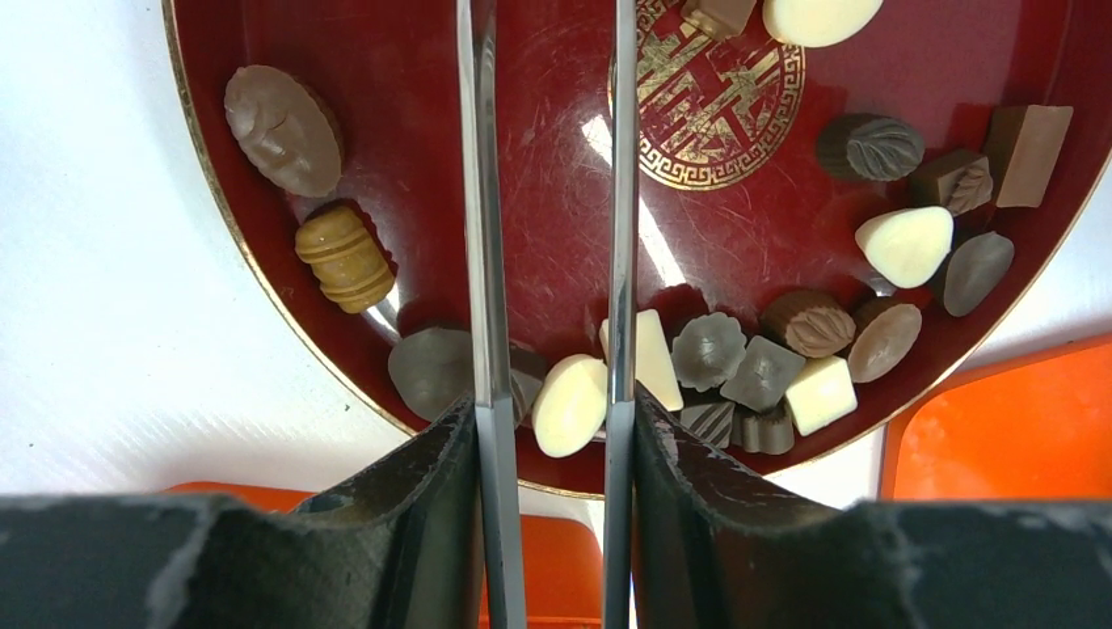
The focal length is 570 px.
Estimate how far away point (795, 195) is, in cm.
20.7
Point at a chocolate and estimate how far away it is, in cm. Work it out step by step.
Location: (1028, 127)
Edge pixels: (987, 142), (1055, 163)
Apparent size = √((1055 - 987)² + (163 - 142)²) = 71 px
Physical size ≈ 2.5 cm
Depth = focal length · physical size / apparent size = 570 · 2.5 / 71 = 20.1 cm
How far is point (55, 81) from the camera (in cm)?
15.4
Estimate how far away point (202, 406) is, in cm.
19.6
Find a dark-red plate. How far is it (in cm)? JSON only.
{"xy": [750, 222], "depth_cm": 20.8}
